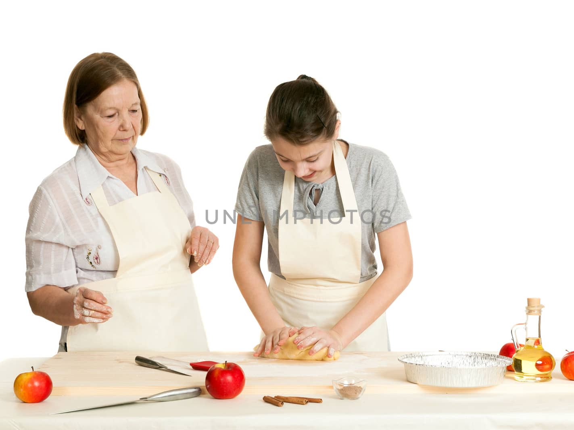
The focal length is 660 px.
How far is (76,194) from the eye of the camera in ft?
7.70

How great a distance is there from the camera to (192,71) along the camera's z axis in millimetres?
4052

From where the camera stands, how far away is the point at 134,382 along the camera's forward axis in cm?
181

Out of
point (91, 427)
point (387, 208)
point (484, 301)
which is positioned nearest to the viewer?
point (91, 427)

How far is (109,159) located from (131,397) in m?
1.03

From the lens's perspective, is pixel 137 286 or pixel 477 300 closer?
pixel 137 286

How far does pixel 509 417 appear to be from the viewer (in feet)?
5.09

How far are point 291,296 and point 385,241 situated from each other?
0.43 meters

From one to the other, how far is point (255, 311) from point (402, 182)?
1890 mm

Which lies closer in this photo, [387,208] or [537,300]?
[537,300]

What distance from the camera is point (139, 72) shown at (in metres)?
4.00

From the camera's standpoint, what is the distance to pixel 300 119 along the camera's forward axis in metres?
2.09

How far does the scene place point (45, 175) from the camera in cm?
390

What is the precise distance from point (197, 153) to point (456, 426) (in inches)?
109

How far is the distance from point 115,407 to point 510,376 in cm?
109

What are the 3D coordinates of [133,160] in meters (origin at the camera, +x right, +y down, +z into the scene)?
(-0.60, -0.21, 2.57)

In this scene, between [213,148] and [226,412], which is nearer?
[226,412]

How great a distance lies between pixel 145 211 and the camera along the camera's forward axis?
2454 mm

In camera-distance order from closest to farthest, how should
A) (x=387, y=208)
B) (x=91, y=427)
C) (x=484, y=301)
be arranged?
(x=91, y=427) < (x=387, y=208) < (x=484, y=301)

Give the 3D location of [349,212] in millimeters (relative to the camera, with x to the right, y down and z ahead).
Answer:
(225, -10, 2364)

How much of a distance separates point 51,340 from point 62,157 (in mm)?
1070

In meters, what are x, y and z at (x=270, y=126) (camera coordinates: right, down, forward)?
(-0.06, -0.29, 2.17)

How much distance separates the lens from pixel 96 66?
92.7 inches
